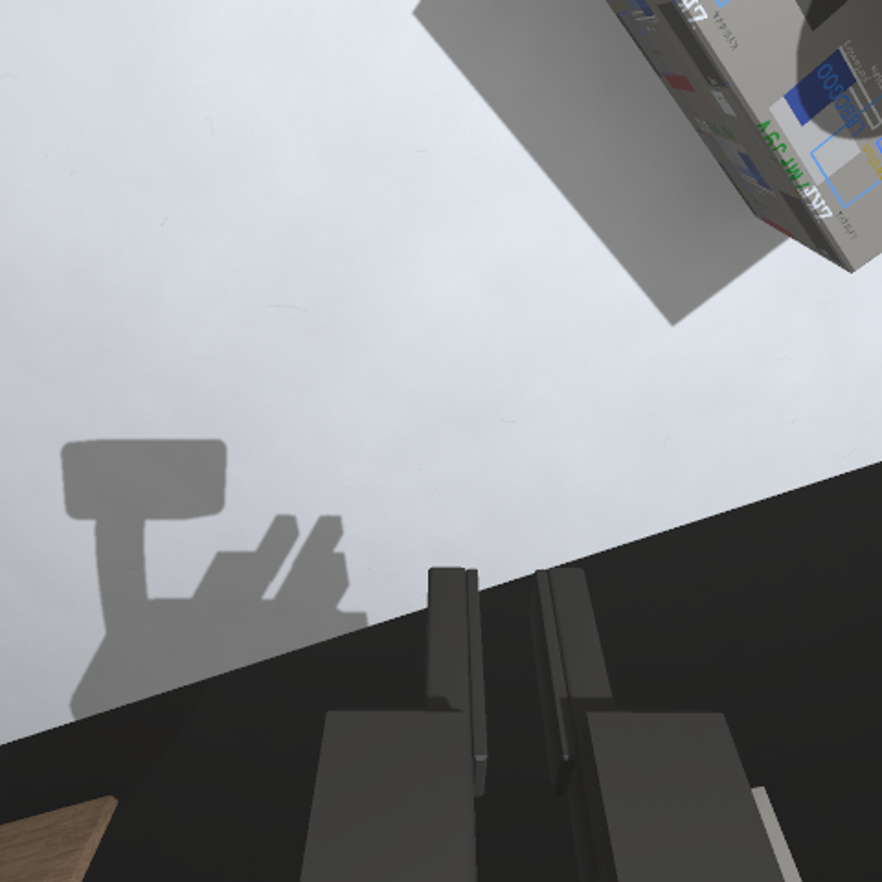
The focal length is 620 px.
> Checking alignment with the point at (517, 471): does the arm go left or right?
right
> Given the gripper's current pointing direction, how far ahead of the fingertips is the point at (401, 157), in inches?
6.0 inches
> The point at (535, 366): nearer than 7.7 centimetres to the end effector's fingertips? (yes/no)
no
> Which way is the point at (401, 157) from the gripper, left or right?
left
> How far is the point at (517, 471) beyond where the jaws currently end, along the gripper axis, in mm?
140 millimetres
